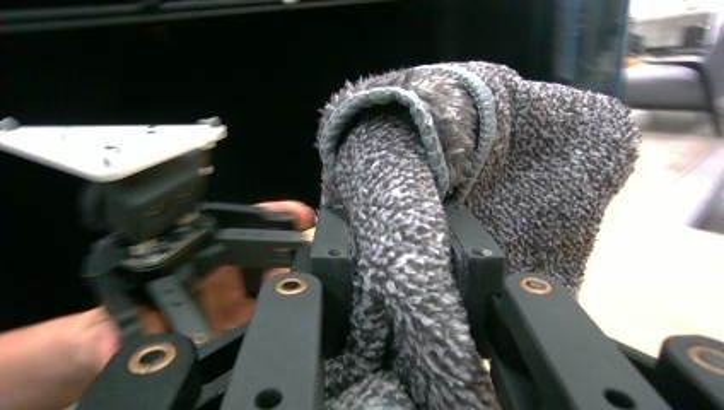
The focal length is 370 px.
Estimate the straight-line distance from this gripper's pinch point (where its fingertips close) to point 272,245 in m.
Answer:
0.11

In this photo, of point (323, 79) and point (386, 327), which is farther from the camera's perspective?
point (323, 79)

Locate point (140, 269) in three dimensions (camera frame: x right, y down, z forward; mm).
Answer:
(-100, 29, 168)

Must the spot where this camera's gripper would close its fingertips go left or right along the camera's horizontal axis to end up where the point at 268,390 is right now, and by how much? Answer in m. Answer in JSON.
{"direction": "left", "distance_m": 0.021}

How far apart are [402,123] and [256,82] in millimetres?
1014

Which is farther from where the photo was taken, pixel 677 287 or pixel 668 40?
pixel 668 40

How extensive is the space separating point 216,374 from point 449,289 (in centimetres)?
4.7

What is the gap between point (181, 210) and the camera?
184mm

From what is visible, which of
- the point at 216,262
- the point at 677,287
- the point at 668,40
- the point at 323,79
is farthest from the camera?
the point at 668,40

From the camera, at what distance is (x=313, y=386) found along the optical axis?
1.96 inches

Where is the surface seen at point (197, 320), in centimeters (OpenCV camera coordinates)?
(-7.0, 5.0, 15.8)

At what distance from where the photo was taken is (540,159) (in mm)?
115

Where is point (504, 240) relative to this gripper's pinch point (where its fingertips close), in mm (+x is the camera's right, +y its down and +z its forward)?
(35, 4, 2)

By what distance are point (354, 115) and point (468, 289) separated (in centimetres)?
5.1

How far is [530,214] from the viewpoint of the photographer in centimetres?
11.4

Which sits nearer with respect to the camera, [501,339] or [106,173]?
[501,339]

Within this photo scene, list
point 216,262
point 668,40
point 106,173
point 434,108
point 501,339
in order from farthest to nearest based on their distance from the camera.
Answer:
point 668,40 → point 216,262 → point 106,173 → point 434,108 → point 501,339

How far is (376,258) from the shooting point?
0.252ft

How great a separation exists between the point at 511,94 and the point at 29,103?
36.54 inches

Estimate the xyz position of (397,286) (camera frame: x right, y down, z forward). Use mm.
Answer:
(7, 16, 73)

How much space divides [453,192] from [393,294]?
0.119 ft

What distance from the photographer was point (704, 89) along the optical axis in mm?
2275

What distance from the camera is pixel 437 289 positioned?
7.2cm

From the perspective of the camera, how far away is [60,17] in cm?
68.8

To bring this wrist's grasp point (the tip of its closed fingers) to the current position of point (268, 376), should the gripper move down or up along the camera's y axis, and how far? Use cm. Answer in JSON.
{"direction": "down", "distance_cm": 1.7}

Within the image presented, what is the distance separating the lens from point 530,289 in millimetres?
70

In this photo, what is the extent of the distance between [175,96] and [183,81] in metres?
0.04
